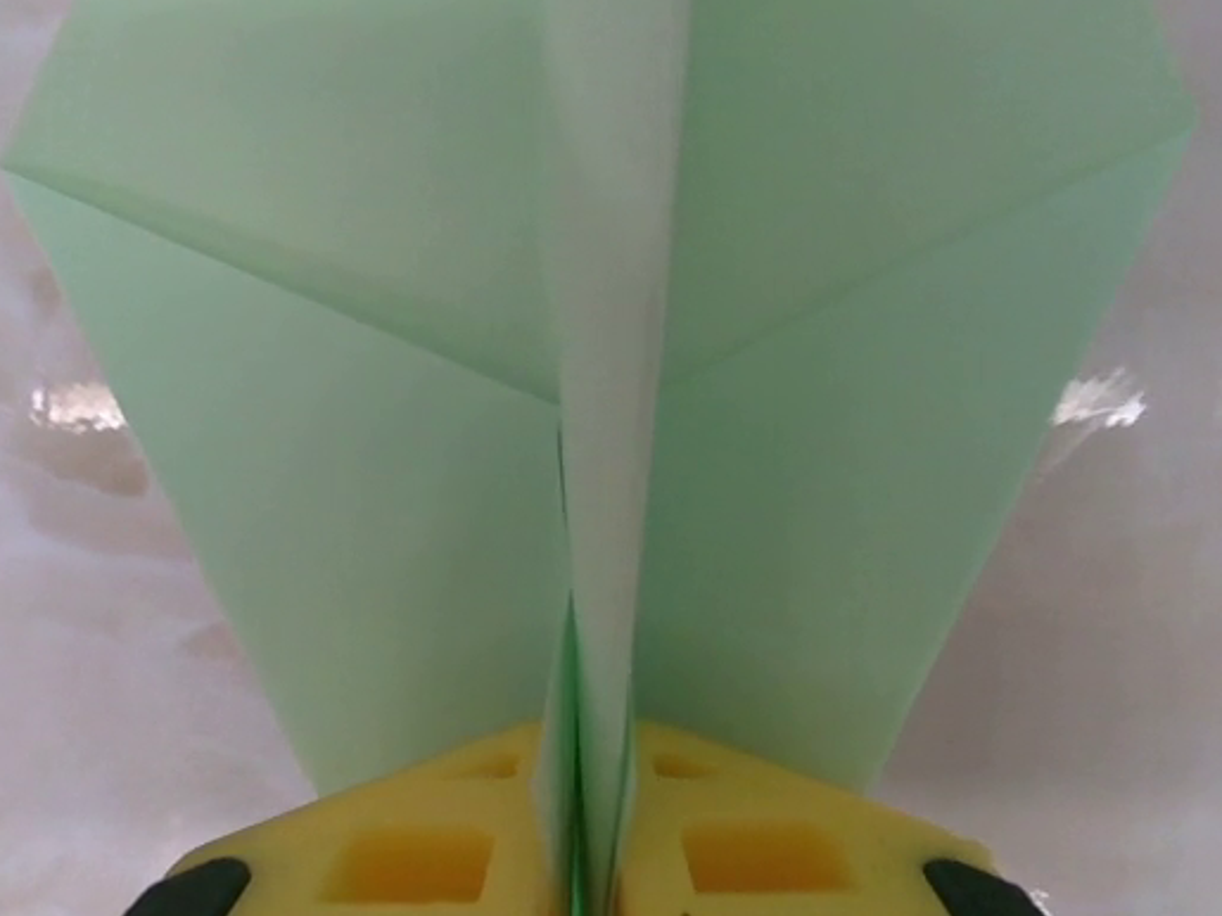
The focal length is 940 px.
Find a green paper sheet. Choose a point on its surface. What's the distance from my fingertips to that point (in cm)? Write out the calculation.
Where the fingertips would meet: pixel (590, 761), depth: about 9.3 cm
Green paper sheet: pixel (592, 238), depth: about 9.2 cm
Forward = object depth - fingertip depth = 9.2 - 9.3 = -0.1 cm
Right of the fingertips: about 0.0 cm
Down from the fingertips: about -5.2 cm
Distance = sqrt(forward^2 + right^2 + down^2) = sqrt((-0.1)^2 + 0.0^2 + (-5.2)^2) = 5.2 cm
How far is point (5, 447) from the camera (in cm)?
9.6
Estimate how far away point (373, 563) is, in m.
0.096
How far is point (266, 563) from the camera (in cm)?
9.6
